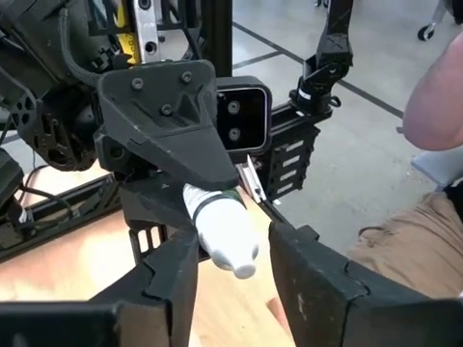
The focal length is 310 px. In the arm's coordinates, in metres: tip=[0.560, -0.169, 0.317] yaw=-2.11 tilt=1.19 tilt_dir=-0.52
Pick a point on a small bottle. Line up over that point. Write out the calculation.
Small bottle: pixel (220, 224)
Spot straight below the gripper: (231, 230)
Gap right in the image: about -0.004 m
Gap up in the image: about -0.012 m
Image right, in the arm's axes = (cos(yaw), sin(yaw)) = (cos(-2.11), sin(-2.11)) = (-0.513, -0.858)
Image up, in the arm's axes = (-sin(yaw), cos(yaw)) = (0.858, -0.513)
Move = gap right * image right + gap up * image up = -0.004 * (-0.513, -0.858) + (-0.012) * (0.858, -0.513) = (-0.008, 0.010) m
Goal = tip + move = (0.560, -0.169) + (-0.008, 0.010) = (0.552, -0.159) m
Length of the move = sqrt((-0.008)^2 + 0.010^2) = 0.013 m
Lined up already (within 0.02 m)? 0.013 < 0.02, so yes
